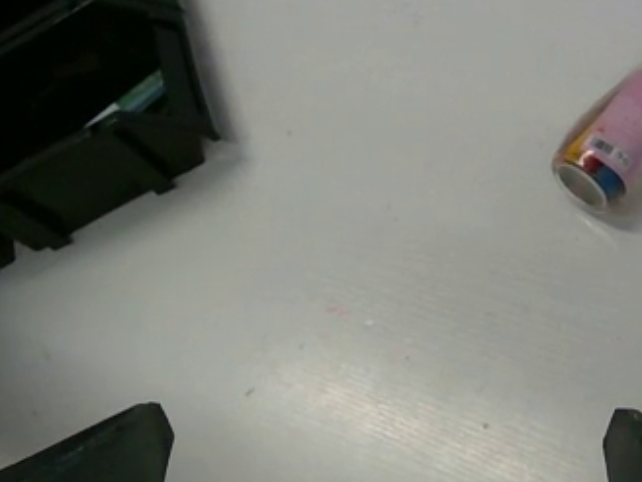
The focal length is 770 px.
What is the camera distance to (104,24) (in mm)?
567

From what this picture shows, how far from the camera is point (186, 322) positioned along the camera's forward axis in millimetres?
503

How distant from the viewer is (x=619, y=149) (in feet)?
1.25

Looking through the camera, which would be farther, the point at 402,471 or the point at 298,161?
the point at 298,161

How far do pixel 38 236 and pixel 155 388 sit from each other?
146mm

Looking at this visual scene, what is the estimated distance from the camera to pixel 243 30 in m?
0.60

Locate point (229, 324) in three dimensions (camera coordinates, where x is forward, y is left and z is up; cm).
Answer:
(48.8, 5.6, -5.3)

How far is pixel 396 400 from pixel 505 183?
14.2 cm

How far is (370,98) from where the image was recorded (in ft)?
1.70

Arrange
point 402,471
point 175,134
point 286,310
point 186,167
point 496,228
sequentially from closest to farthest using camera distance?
point 402,471
point 496,228
point 286,310
point 175,134
point 186,167

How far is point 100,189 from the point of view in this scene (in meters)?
0.55

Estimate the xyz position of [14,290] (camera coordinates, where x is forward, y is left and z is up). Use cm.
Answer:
(57.9, 21.9, -3.7)

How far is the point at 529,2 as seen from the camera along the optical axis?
0.50m

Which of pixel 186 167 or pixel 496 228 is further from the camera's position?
pixel 186 167

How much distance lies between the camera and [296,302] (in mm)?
473

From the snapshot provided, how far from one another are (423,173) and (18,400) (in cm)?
31.1

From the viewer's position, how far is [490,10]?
50.7cm

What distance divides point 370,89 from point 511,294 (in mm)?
180

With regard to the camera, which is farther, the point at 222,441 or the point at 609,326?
the point at 222,441

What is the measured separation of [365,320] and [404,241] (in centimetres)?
5.3

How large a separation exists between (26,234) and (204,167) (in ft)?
0.43

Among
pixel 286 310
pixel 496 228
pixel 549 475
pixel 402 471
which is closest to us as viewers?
pixel 549 475

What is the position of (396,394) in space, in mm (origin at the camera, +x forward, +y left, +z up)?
(420, -42, -85)
